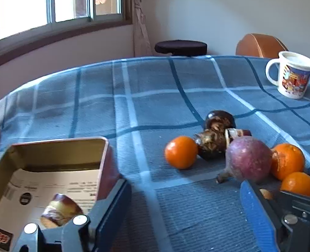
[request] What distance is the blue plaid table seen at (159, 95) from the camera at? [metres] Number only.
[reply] 0.347
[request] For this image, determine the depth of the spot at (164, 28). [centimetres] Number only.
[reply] 228.1
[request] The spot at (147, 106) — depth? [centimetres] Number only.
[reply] 32.4
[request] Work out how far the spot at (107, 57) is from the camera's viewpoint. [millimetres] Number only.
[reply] 1799
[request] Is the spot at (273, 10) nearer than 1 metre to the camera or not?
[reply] Nope
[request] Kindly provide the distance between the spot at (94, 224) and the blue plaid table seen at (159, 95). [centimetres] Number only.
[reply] 29.2
